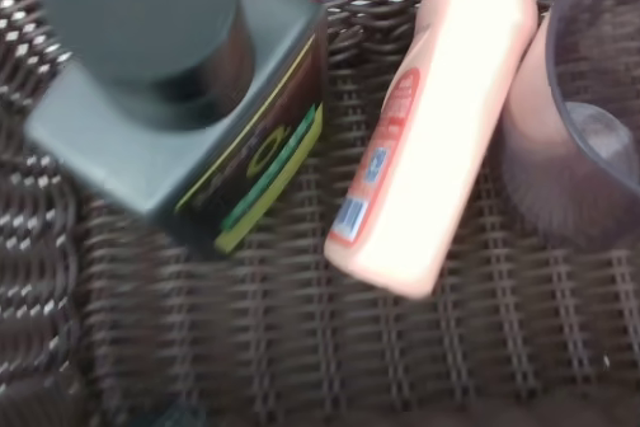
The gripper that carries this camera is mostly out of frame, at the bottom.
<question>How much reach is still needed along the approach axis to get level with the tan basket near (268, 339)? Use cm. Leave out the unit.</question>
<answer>10.6</answer>
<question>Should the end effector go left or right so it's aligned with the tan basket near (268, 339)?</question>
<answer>left</answer>
